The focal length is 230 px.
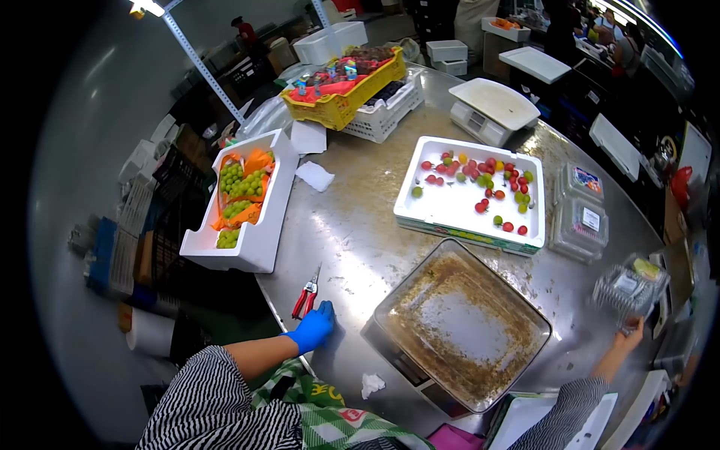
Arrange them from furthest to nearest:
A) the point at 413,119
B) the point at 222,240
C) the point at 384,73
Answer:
1. the point at 413,119
2. the point at 384,73
3. the point at 222,240

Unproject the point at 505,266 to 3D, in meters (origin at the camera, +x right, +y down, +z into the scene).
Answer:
(0.344, 0.102, 0.534)

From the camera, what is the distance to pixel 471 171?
2.117 feet

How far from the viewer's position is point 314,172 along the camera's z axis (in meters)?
0.821

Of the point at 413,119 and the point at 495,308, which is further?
the point at 413,119

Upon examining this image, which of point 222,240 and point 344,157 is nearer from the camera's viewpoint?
point 222,240

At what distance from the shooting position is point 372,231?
26.30 inches

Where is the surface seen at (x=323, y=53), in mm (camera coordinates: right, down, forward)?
(-366, -1211, 1233)

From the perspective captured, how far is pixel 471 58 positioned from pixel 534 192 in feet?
9.631

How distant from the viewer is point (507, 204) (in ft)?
1.912

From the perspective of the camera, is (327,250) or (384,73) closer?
(327,250)

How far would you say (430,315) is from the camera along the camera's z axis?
1.414 feet

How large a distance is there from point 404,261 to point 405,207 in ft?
0.465

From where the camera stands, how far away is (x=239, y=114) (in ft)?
3.564

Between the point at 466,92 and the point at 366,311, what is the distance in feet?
2.606

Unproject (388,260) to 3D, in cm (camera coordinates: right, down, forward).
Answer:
(3.6, 8.9, 61.4)

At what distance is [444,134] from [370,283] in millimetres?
591

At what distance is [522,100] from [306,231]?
903 mm

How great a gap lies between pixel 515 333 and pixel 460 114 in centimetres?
72.1

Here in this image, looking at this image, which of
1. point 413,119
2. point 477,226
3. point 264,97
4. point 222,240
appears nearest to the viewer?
point 477,226

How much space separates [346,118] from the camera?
29.19 inches

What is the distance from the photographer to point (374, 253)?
63.5 centimetres

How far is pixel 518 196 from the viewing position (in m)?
0.565
